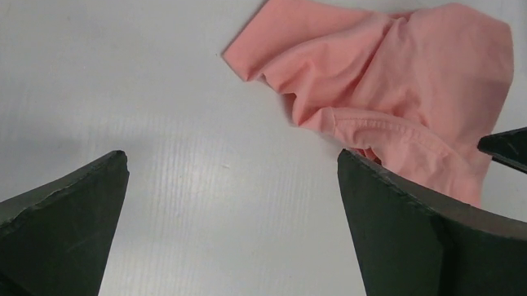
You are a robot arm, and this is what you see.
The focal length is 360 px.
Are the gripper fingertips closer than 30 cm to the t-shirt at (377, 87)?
yes

